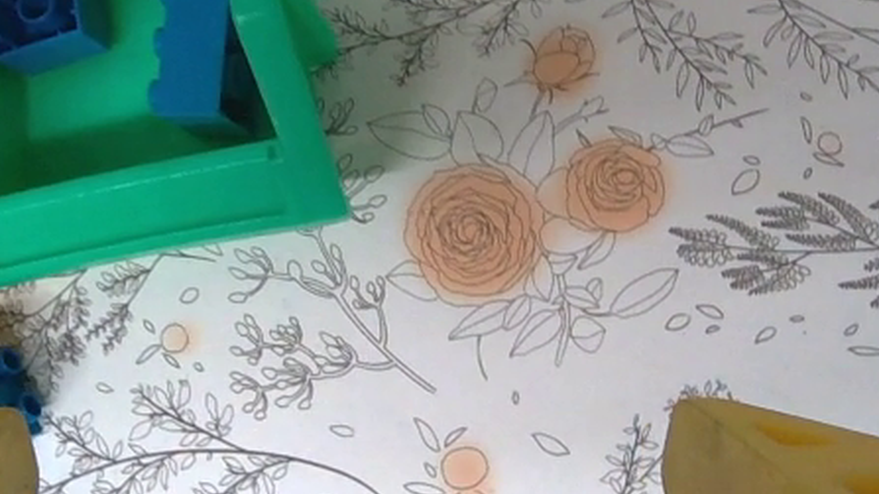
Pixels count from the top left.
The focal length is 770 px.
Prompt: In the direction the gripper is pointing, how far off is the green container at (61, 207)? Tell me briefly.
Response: Roughly 0.11 m.

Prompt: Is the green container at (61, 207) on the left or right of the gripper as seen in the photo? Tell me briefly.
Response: Pretty sure it's left.

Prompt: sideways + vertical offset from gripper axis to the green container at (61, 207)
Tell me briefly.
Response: Move 0.07 m to the left and 0.03 m down.

